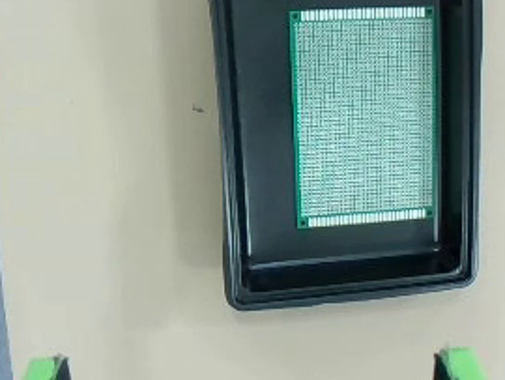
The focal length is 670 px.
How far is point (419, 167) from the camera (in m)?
0.369
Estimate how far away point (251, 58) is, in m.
0.348
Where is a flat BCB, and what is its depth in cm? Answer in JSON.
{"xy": [363, 120], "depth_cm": 36.0}
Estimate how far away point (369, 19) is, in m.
0.347
